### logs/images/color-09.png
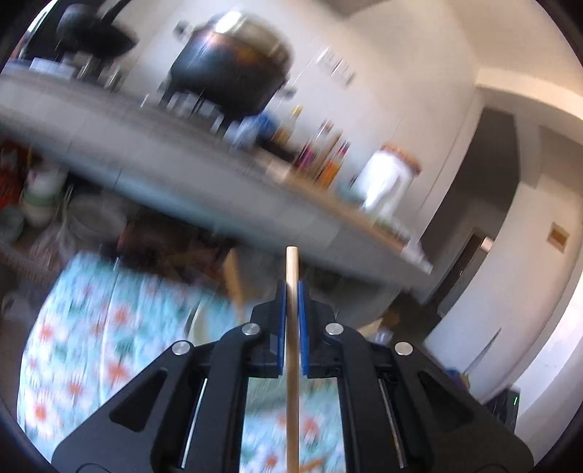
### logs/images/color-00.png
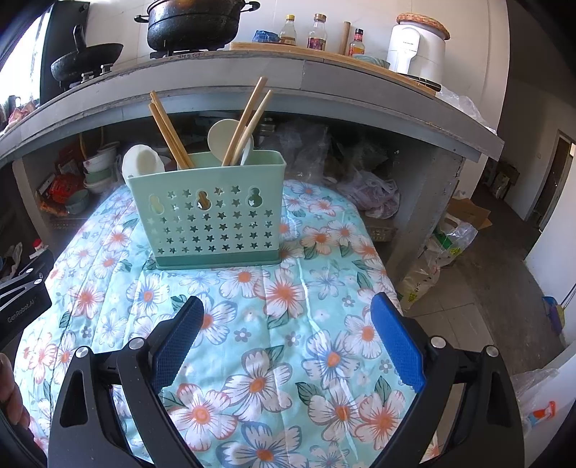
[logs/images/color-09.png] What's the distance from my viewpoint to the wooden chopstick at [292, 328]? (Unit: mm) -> Approximately 103 mm.
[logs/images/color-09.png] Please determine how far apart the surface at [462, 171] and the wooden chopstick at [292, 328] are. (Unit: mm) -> Roughly 5594 mm in a straight line.
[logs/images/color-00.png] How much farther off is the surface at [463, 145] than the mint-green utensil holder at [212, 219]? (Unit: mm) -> Approximately 157 mm.
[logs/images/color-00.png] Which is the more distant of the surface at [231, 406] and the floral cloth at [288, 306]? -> The farther one is the floral cloth at [288, 306].
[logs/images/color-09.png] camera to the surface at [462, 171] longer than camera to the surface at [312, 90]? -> yes
